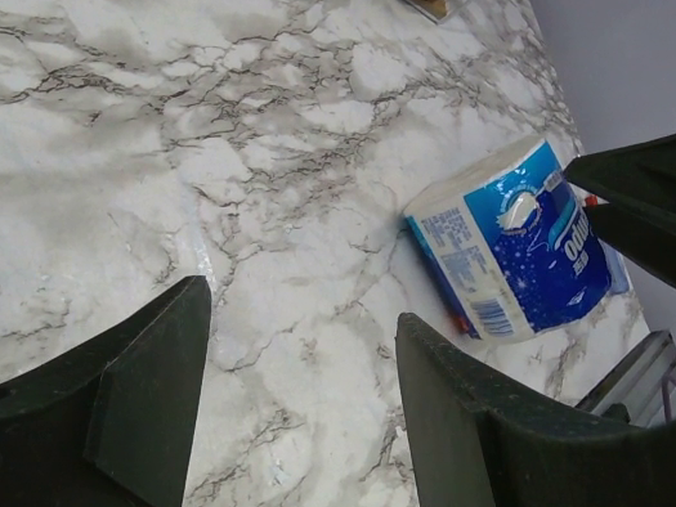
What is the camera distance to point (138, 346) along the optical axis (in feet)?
0.32

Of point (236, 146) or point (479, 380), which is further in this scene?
point (236, 146)

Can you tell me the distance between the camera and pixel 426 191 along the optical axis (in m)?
0.38

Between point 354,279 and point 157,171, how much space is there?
0.461ft

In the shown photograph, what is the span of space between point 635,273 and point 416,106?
1.422 ft

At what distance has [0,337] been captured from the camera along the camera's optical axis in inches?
7.61

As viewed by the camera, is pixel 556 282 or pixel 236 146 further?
pixel 556 282

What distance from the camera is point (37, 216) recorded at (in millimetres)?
214

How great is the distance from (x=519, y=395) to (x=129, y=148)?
0.748 ft

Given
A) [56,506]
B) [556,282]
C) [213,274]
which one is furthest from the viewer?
[556,282]

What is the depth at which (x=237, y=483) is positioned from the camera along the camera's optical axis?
24.1 centimetres

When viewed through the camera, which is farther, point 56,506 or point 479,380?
point 479,380

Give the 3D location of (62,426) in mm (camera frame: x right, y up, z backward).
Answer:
(-36, -23, -65)

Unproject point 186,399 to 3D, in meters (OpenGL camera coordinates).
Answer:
(-0.036, -0.035, -0.118)

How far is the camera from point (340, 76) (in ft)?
1.24

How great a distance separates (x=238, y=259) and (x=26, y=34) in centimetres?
14.8

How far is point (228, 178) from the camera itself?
0.941 feet

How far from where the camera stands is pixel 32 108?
22.5cm

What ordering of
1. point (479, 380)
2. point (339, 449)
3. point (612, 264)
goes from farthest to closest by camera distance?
point (612, 264)
point (339, 449)
point (479, 380)

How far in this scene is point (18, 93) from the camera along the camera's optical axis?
0.22 metres

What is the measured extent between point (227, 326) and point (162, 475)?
0.16 meters

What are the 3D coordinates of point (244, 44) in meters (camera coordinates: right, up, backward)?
(-0.060, 0.134, -0.323)

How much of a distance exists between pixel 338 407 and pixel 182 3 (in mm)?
257
